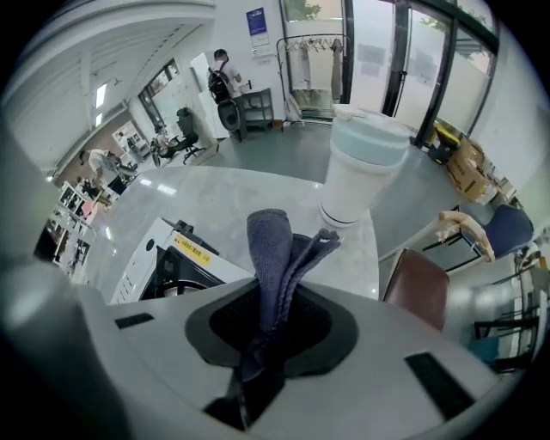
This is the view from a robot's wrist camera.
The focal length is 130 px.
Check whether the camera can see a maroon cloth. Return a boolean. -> False
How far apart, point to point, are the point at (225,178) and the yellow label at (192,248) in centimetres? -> 25.1 cm.
